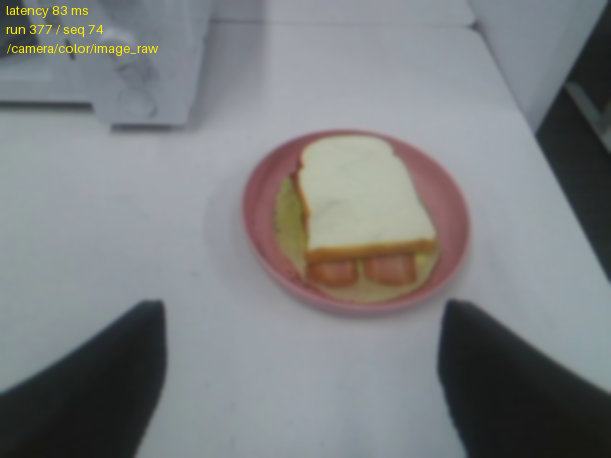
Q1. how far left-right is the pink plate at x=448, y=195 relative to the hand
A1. Right 14.3 centimeters

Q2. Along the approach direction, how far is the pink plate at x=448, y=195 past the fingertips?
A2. 32.5 centimeters

